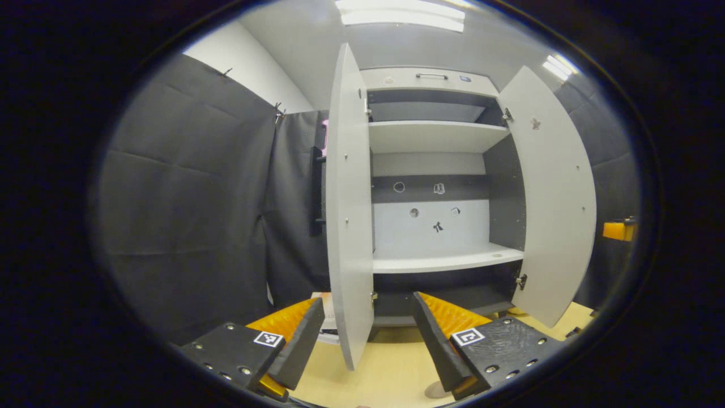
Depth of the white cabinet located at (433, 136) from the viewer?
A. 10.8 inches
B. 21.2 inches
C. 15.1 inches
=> B
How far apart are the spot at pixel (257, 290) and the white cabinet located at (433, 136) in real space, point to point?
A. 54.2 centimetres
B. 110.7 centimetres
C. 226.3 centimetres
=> B
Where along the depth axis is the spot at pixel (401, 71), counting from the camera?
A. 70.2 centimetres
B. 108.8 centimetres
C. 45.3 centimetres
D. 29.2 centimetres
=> C
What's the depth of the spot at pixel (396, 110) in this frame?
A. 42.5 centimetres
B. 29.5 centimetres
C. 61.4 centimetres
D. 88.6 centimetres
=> C
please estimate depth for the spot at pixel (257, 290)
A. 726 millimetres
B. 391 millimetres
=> A
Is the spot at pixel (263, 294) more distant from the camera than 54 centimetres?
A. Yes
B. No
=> A
